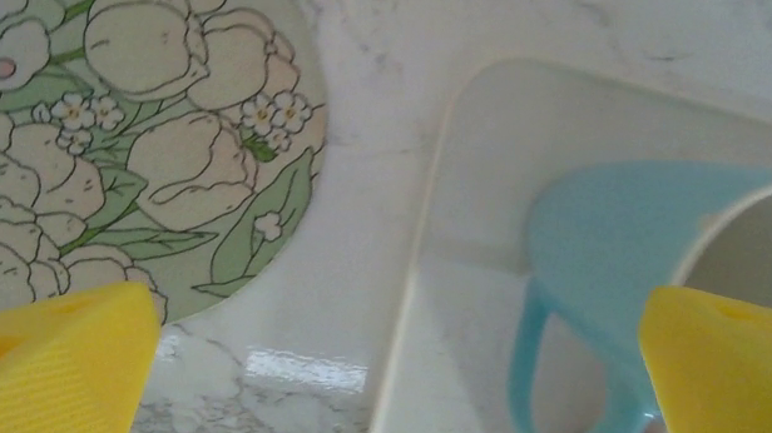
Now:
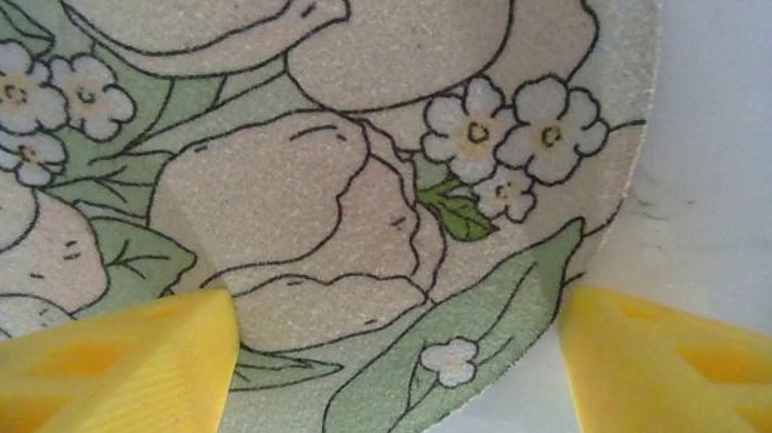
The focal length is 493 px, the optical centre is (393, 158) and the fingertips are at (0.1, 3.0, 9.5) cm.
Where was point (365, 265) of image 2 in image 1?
[224, 178]
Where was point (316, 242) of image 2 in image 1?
[202, 168]
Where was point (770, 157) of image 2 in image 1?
[378, 113]
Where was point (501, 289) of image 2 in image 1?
[285, 183]
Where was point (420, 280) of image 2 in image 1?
[249, 183]
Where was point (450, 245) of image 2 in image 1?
[259, 164]
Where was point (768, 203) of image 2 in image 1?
[385, 133]
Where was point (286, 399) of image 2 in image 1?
[191, 258]
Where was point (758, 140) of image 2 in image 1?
[371, 107]
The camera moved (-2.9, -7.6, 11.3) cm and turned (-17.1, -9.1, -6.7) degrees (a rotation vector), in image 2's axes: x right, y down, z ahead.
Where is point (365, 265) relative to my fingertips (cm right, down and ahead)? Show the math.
Match in image 1: (224, 178)
Lens distortion: small
With the camera's turn undone = (224, 178) rotated by (17.1, 9.1, 6.7) degrees = (311, 15)
Parallax in y = 15 - 265 = -250 px
Pixels from centre = 15 - 158 = -143 px
Depth = (focal length * move down - pixels from centre * move ahead) / parallax = (493 * (-7.6) - (-143) * 11.3) / (-250) = (-3746.8 - (-1615.9)) / (-250) = -2130.9 / (-250) = 8.5 cm
Right of the camera = (x - centre x) * depth / focal length = (365 - 393) * 8.5 / 493 = -0.5 cm
Down from the camera = (y - centre y) * depth / focal length = (265 - 158) * 8.5 / 493 = 1.8 cm
From the fingertips = (right, down, depth) - fingertips = (-0.5, 1.8, 8.5) - (0.1, 3.0, 9.5) = (-0.6, -1.2, -1.0) cm
Would closing now pinch that exact spot? maybe
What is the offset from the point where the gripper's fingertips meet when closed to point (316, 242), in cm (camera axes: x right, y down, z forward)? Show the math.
Match in image 1: (202, 168)
Lens distortion: small
With the camera's turn undone = (202, 168) rotated by (17.1, 9.1, 6.7) degrees = (290, 2)
Parallax in y = 2 - 242 = -240 px
Pixels from centre = 2 - 158 = -156 px
Depth = (focal length * move down - pixels from centre * move ahead) / parallax = (493 * (-7.6) - (-156) * 11.3) / (-240) = (-3746.8 - (-1762.8)) / (-240) = -1984 / (-240) = 8.3 cm
Right of the camera = (x - centre x) * depth / focal length = (316 - 393) * 8.3 / 493 = -1.3 cm
Down from the camera = (y - centre y) * depth / focal length = (242 - 158) * 8.3 / 493 = 1.4 cm
From the fingertips = (right, down, depth) - fingertips = (-1.3, 1.4, 8.3) - (0.1, 3.0, 9.5) = (-1.4, -1.6, -1.2) cm
Would closing now pinch that exact spot? no
